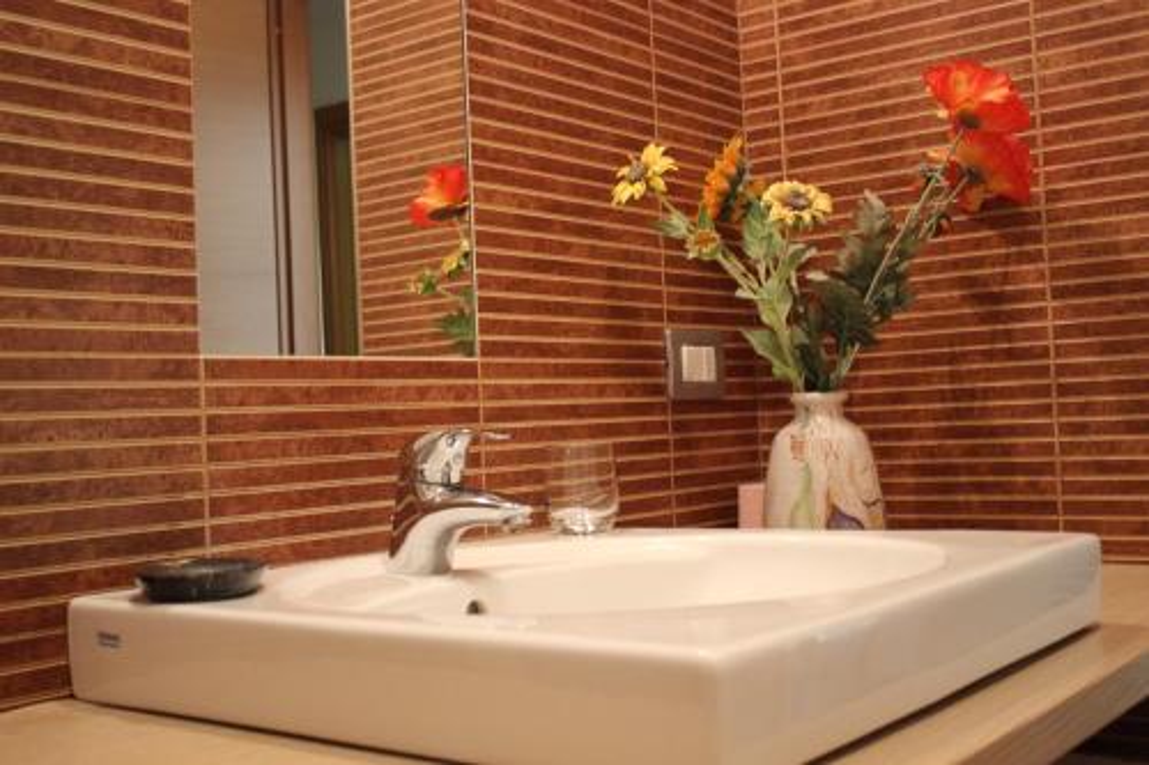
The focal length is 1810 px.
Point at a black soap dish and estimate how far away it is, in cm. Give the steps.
Location: (201, 580)
Edge pixels: (139, 582), (263, 573)
Span in the image = √((263 − 139)² + (582 − 573)²) = 124 px
Real span ≈ 10.7 cm
Distance = focal length × real span / span in the image = 1810 × 10.7 / 124 = 156.2 cm
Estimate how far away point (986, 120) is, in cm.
210.0
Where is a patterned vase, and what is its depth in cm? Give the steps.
Location: (821, 469)
Edge pixels: (810, 393), (830, 527)
Span in the image = √((830 − 810)² + (527 − 393)²) = 135 px
Real span ≈ 15.8 cm
Distance = focal length × real span / span in the image = 1810 × 15.8 / 135 = 211.8 cm
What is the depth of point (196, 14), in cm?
178.3
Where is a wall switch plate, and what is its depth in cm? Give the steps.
Location: (695, 364)
Edge pixels: (688, 329), (702, 398)
Span in the image = √((702 − 688)² + (398 − 329)²) = 70 px
Real span ≈ 9.2 cm
Distance = focal length × real span / span in the image = 1810 × 9.2 / 70 = 237.9 cm
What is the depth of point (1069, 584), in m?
1.65
